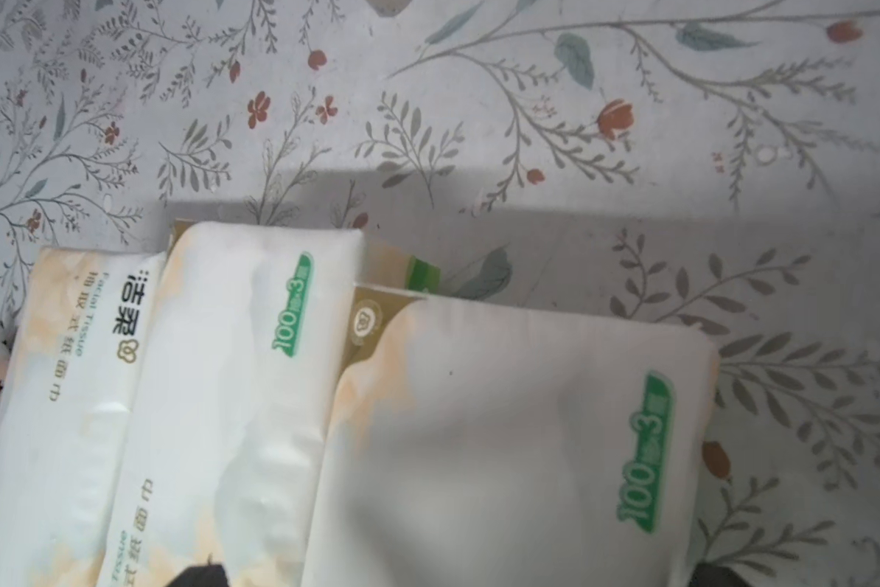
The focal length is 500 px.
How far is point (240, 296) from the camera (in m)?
0.152
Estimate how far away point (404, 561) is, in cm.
11.2
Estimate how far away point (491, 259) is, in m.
0.179
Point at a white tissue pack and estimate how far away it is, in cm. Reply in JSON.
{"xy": [499, 529], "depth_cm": 10.4}
